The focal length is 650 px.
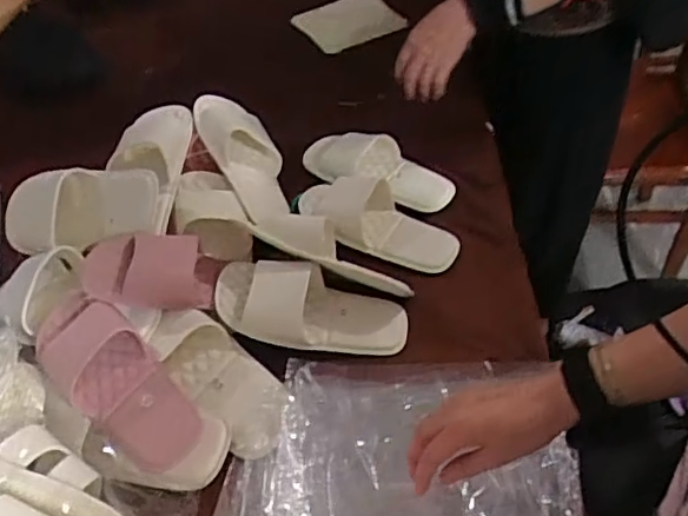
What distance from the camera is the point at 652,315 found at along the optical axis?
1.125 meters

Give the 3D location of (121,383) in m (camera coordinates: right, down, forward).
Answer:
(-0.230, 0.130, 0.677)

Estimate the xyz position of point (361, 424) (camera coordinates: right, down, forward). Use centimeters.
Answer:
(1.7, 17.0, 66.8)

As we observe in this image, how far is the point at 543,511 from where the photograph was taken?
1.950ft

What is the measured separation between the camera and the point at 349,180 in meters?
0.888

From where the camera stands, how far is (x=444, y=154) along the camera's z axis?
110.8 centimetres

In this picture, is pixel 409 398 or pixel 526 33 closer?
pixel 409 398

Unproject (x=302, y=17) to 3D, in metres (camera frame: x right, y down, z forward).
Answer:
(-0.080, -0.459, 1.245)

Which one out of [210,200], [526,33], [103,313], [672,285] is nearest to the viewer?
[103,313]

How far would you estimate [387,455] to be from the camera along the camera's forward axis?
0.648 meters

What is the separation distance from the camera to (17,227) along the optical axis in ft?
2.970

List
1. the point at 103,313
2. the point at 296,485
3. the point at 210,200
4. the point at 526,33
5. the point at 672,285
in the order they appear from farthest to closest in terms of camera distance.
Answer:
the point at 672,285
the point at 526,33
the point at 210,200
the point at 103,313
the point at 296,485

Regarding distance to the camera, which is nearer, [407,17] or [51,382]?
[51,382]

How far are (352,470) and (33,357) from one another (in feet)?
1.214

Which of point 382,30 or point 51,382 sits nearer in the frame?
point 51,382

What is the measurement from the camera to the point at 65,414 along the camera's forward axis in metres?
0.669

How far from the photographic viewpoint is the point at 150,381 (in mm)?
671

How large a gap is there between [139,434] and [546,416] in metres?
0.392

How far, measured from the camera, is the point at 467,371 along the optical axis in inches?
27.81

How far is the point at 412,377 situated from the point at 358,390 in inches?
2.38

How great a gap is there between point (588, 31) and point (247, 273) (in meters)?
0.710

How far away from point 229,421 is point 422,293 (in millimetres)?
272

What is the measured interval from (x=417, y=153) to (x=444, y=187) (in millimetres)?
179
